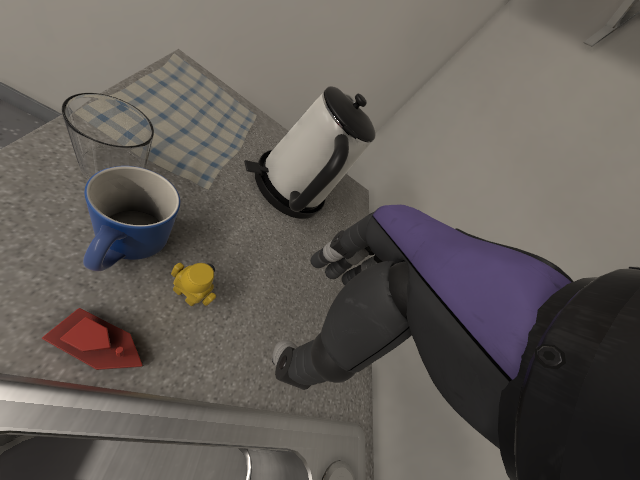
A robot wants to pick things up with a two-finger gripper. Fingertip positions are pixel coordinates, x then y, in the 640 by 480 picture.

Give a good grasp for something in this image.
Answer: [[169, 290], [219, 276]]

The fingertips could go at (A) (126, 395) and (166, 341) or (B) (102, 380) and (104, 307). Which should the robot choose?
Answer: B

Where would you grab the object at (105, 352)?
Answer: [[74, 375], [128, 320]]

